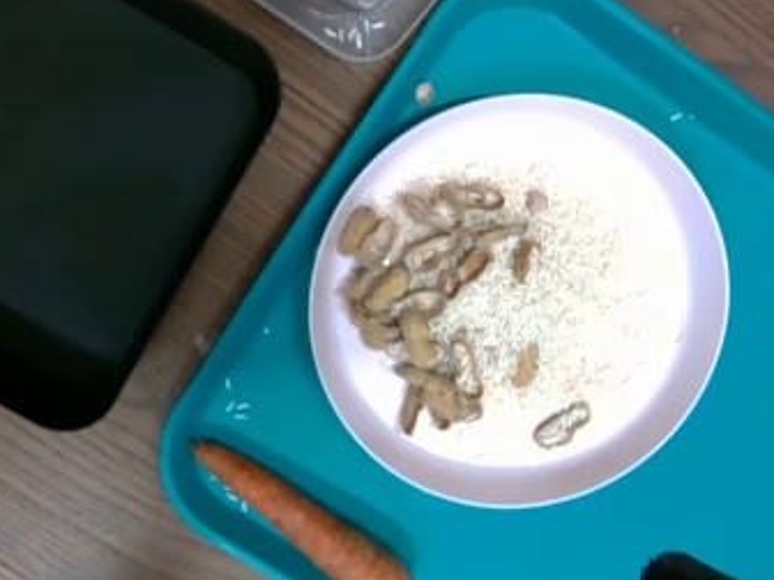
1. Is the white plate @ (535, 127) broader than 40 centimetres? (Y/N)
N
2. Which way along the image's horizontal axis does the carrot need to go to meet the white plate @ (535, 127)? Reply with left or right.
Right
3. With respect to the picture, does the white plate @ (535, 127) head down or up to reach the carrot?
Down
